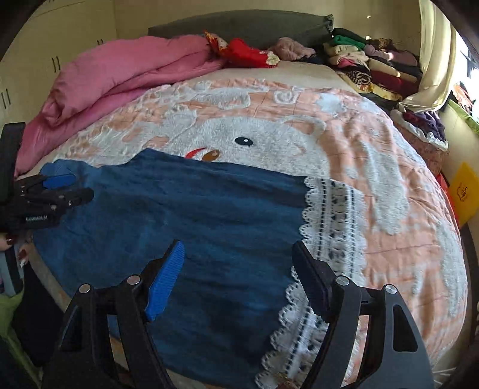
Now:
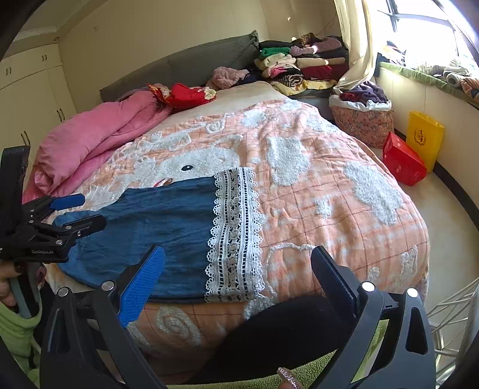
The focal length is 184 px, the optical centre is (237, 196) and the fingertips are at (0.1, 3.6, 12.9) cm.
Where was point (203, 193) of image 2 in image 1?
[278, 204]
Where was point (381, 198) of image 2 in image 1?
[456, 284]
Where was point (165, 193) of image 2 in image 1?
[208, 179]
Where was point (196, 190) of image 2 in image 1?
[267, 194]
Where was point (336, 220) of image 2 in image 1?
[421, 301]
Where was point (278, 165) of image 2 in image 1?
[379, 193]
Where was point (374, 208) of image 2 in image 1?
[450, 295]
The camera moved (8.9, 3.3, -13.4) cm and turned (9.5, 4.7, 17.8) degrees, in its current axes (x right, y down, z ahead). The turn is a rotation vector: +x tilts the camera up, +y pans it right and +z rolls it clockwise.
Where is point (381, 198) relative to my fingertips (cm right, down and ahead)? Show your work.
In image 1: (456, 284)
Lens distortion: too large to triangulate
Depth ≈ 22.5 cm
Right of the camera ≈ 22.7 cm
Down from the camera ≈ 0.3 cm
From the fingertips = (right, down, depth) − fingertips = (22.7, 0.3, 22.5) − (0.1, 3.6, 12.9) = (22.6, -3.3, 9.6) cm
Is that point where the fingertips would close? no
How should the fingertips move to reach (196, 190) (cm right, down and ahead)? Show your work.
In image 1: (267, 194)
Lens distortion: small
Without the rotation = (267, 194) rotated by (-9.5, -4.7, -17.8) degrees = (255, 217)
Parallax in x = 255 − 196 = 59 px
Pixels from centre = 255 − 237 = 18 px
Depth = (focal length × move right − pixels from centre × move ahead) / parallax = (184 × 8.9 − 18 × (-13.4)) / 59 = (1637.6 − (-241.2)) / 59 = 1878.8 / 59 = 31.8 cm
Right of the camera = (x − centre x) × depth / focal length = (196 − 237) × 31.8 / 184 = -7.1 cm
Down from the camera = (y − centre y) × depth / focal length = (190 − 196) × 31.8 / 184 = -1.0 cm
From the fingertips = (right, down, depth) − fingertips = (-7.1, -1.0, 31.8) − (0.1, 3.6, 12.9) = (-7.2, -4.6, 18.9) cm
Is that point where the fingertips would close? no
